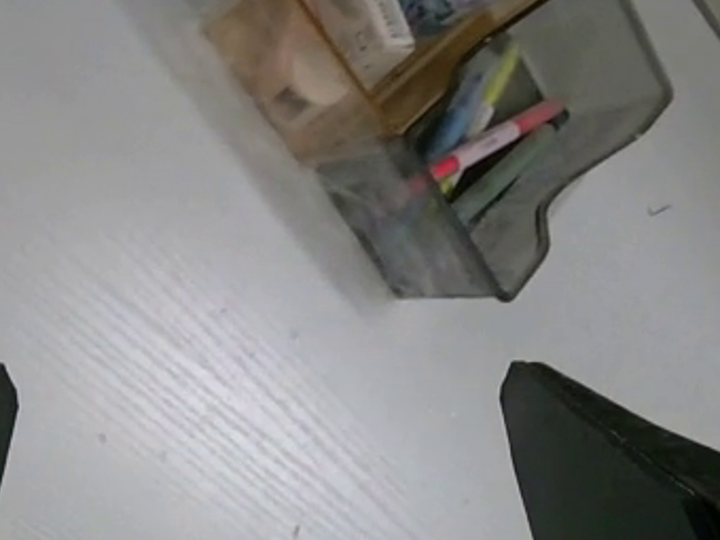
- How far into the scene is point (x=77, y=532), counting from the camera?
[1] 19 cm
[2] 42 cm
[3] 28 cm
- 3
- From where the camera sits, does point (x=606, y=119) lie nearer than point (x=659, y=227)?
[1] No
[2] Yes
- 2
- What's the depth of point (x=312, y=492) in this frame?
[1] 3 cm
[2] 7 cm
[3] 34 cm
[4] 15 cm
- 3
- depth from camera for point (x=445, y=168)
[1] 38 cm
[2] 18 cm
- 1
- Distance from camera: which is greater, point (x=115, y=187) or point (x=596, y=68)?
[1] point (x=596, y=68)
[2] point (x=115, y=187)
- 1
